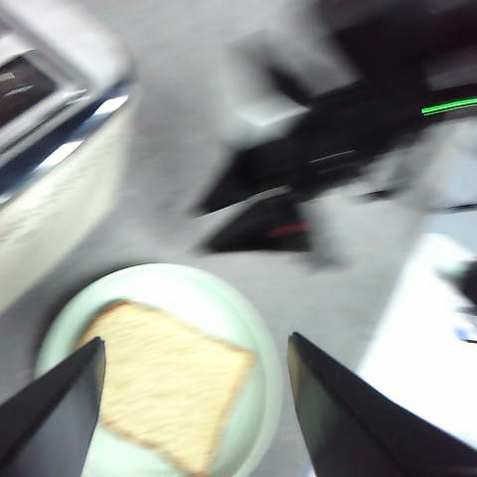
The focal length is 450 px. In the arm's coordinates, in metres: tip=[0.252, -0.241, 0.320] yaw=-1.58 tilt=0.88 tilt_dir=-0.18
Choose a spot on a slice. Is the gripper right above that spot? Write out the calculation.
Slice: at (174, 378)
Where the gripper would land: (131, 441)
Gap right in the picture: about 0.034 m
Gap up in the picture: about 0.050 m
Picture right, in the arm's axes = (cos(yaw), sin(yaw)) = (cos(-1.58), sin(-1.58)) = (-0.009, -1.000)
Picture up, in the arm's axes = (-sin(yaw), cos(yaw)) = (1.000, -0.009)
Move = gap right * picture right + gap up * picture up = 0.034 * (-0.009, -1.000) + 0.050 * (1.000, -0.009) = (0.050, -0.034) m
Target = tip + move = (0.252, -0.241) + (0.050, -0.034) = (0.302, -0.275) m
Length of the move = sqrt(0.050^2 + (-0.034)^2) = 0.060 m
Lined up (within 0.02 m)? 0.060 >= 0.02, so no
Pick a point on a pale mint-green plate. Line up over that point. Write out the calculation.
Pale mint-green plate: at (187, 292)
Where the gripper would land: (131, 441)
Gap right in the picture: about 0.047 m
Gap up in the picture: about 0.134 m
Picture right, in the arm's axes = (cos(yaw), sin(yaw)) = (cos(-1.58), sin(-1.58)) = (-0.009, -1.000)
Picture up, in the arm's axes = (-sin(yaw), cos(yaw)) = (1.000, -0.009)
Move = gap right * picture right + gap up * picture up = 0.047 * (-0.009, -1.000) + 0.134 * (1.000, -0.009) = (0.134, -0.048) m
Target = tip + move = (0.252, -0.241) + (0.134, -0.048) = (0.386, -0.289) m
Length of the move = sqrt(0.134^2 + (-0.048)^2) = 0.142 m
Lined up to begin with (within 0.02 m)? 0.142 >= 0.02, so no
